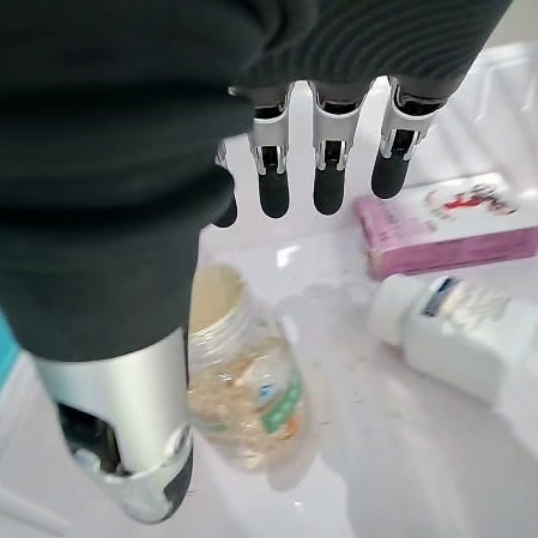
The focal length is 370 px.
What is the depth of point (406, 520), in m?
0.143
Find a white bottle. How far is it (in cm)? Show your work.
Pixel: (464, 334)
Edges: (378, 291), (521, 358)
Size in pixels = sqrt((521 - 378)**2 + (358 - 291)**2) = 158 px
Physical size ~ 7.1 cm
Depth = focal length * physical size / size in pixels = 370 * 7.1 / 158 = 16.6 cm
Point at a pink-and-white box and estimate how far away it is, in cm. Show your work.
Pixel: (461, 222)
Edges: (365, 236), (534, 211)
Size in pixels = sqrt((534 - 365)**2 + (236 - 211)**2) = 171 px
Physical size ~ 10.9 cm
Depth = focal length * physical size / size in pixels = 370 * 10.9 / 171 = 23.6 cm
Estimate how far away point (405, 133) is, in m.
0.133
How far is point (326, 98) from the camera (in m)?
0.127
